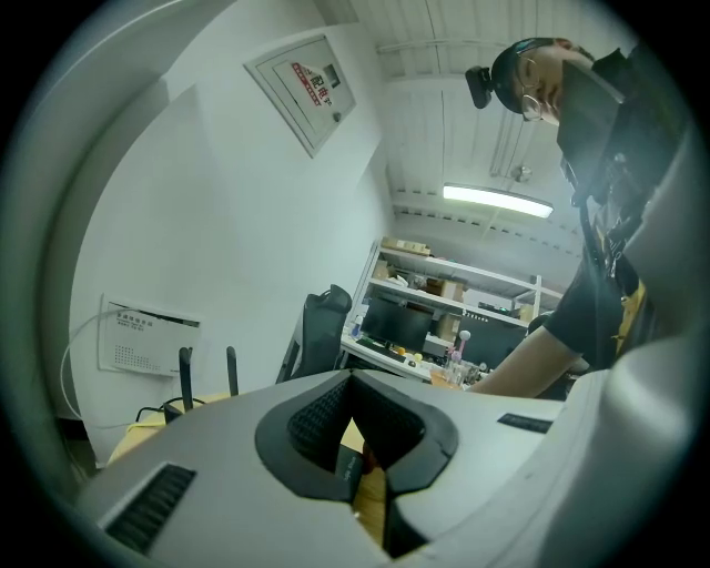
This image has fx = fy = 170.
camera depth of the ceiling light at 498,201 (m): 1.252
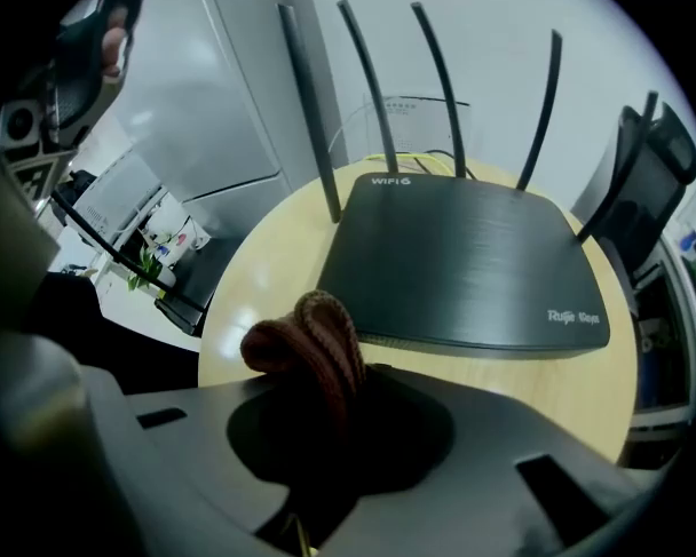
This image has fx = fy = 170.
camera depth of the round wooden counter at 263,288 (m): 0.177
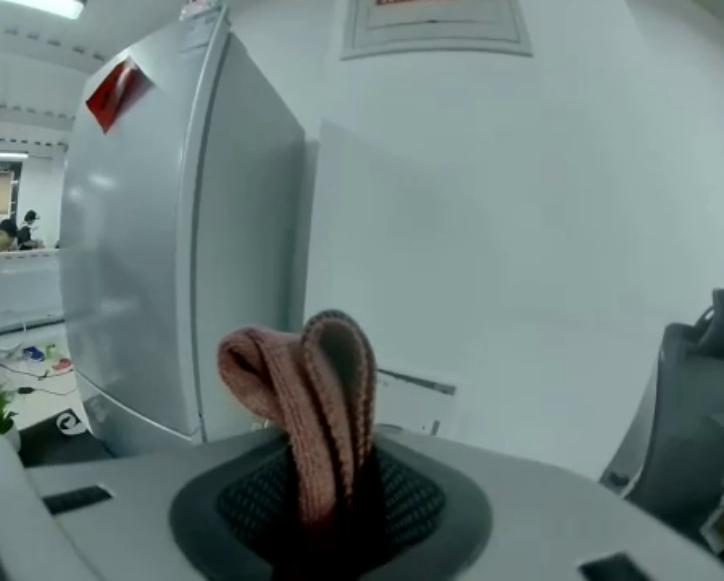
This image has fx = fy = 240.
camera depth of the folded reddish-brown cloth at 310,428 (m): 0.072
